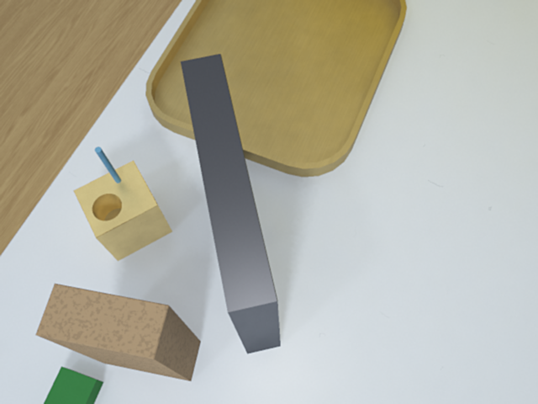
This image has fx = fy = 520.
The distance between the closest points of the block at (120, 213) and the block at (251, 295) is 52 millimeters.
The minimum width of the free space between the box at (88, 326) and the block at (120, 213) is 65 millimeters.
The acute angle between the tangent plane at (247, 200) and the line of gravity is 90 degrees.
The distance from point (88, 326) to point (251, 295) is 119 millimeters.
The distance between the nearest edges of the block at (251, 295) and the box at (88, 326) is 41 millimeters.
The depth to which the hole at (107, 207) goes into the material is 35 millimeters.
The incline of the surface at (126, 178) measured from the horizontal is 0 degrees.
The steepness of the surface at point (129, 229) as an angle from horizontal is 90 degrees.
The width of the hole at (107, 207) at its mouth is 28 millimeters.
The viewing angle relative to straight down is 24 degrees.
